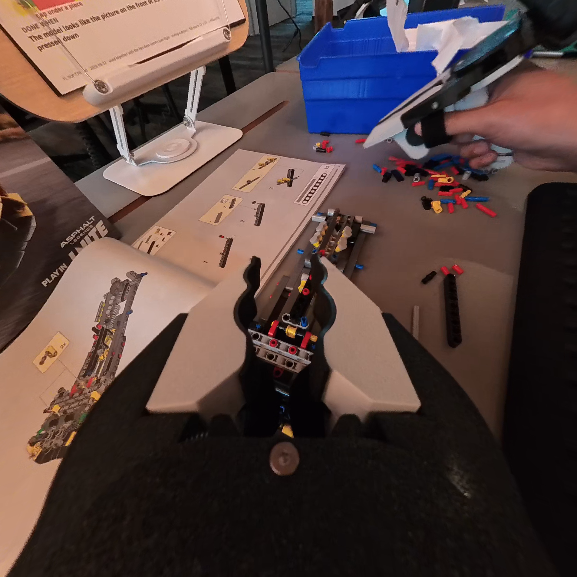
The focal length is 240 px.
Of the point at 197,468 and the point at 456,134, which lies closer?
the point at 197,468

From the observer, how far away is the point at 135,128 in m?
2.065

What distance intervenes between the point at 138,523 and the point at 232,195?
1.170 ft

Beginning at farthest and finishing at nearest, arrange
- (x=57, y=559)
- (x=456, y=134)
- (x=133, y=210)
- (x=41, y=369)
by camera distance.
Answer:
(x=133, y=210)
(x=456, y=134)
(x=41, y=369)
(x=57, y=559)

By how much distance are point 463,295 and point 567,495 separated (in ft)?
0.462

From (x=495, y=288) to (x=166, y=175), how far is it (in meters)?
0.467

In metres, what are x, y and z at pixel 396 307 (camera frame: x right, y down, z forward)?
(0.099, 0.017, 0.224)

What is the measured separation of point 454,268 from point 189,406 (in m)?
0.258

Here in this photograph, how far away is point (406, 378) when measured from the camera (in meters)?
0.071

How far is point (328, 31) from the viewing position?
0.447 metres

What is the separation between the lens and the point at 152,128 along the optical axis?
2.070 metres

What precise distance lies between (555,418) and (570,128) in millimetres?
232

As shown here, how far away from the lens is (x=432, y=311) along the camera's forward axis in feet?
0.715

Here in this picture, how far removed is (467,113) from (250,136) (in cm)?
34.2

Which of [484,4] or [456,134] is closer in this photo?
[456,134]

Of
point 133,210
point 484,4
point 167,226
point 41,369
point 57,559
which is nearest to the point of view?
point 57,559

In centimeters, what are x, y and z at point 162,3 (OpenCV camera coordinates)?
(-15.0, -33.9, 29.1)

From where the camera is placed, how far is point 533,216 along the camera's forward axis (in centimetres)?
25.3

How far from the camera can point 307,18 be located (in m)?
3.959

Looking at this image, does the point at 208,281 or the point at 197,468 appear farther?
the point at 208,281

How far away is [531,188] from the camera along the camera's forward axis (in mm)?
291

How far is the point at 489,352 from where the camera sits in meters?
0.193

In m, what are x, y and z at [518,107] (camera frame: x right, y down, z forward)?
(0.204, -0.161, 0.217)
